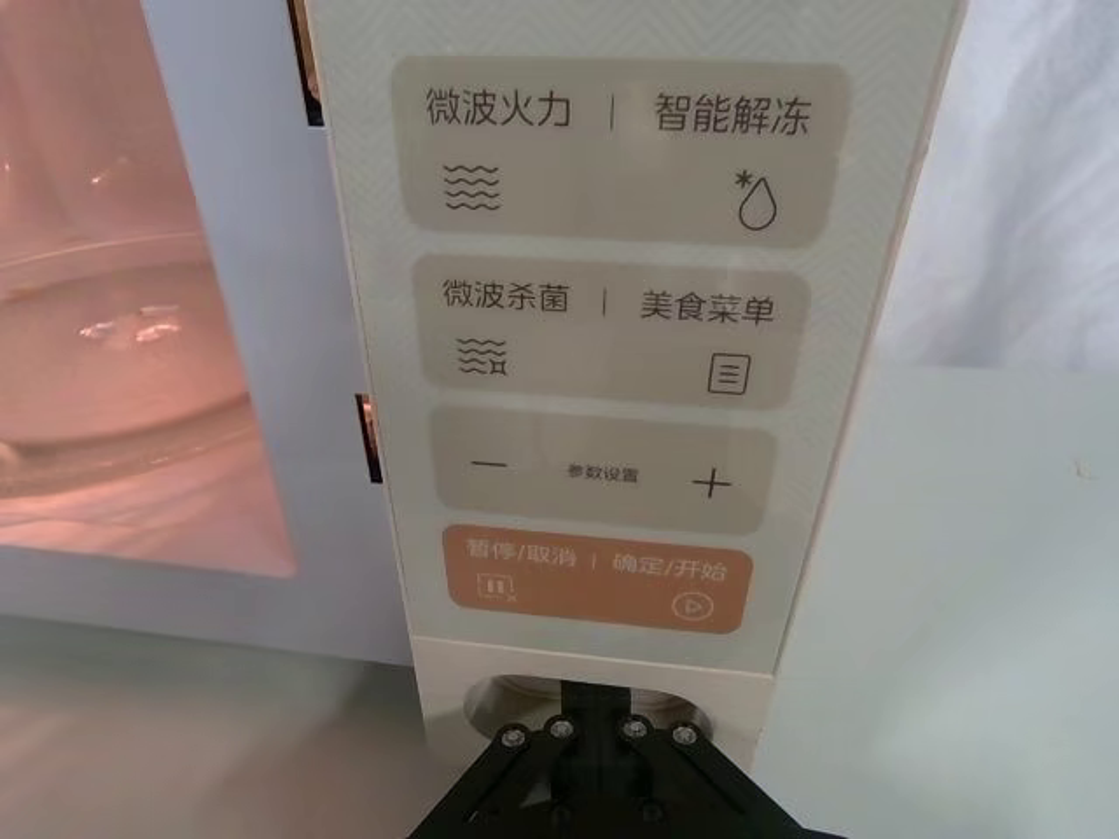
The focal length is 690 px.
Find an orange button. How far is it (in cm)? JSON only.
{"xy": [549, 575], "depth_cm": 13.4}
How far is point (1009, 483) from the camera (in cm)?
30.5
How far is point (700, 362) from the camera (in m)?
0.10
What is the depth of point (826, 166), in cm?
8.8
